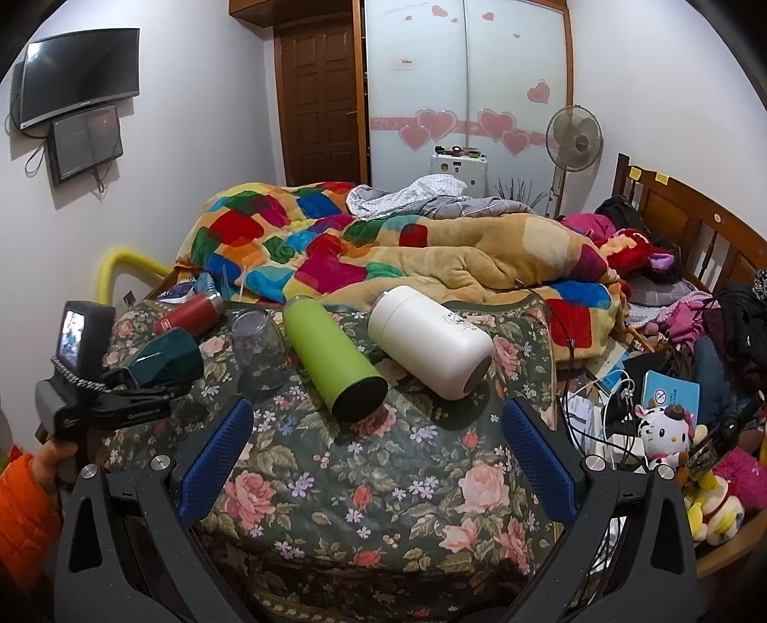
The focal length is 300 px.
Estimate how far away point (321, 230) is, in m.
0.899
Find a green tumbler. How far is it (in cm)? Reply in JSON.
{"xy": [347, 381], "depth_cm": 27.6}
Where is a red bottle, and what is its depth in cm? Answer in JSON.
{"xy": [201, 312], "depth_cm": 41.3}
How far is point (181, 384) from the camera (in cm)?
26.6
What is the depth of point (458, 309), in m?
0.540
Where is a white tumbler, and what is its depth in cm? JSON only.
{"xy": [430, 340], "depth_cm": 29.7}
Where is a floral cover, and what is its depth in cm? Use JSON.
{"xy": [406, 513], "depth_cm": 22.9}
